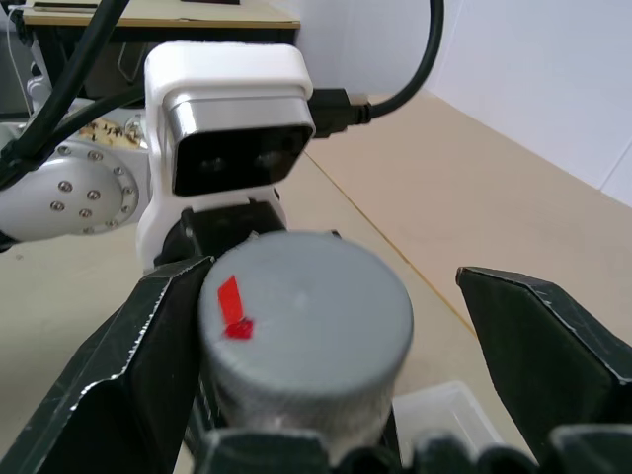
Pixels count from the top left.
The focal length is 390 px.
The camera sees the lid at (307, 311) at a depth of 8.0 cm.
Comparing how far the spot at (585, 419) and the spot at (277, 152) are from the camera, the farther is the spot at (277, 152).
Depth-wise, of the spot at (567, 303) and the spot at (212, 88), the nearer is the spot at (567, 303).
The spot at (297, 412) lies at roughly 6.8 cm from the camera.
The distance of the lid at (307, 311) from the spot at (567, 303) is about 4.8 cm.
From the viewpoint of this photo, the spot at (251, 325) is 7.7 cm away.
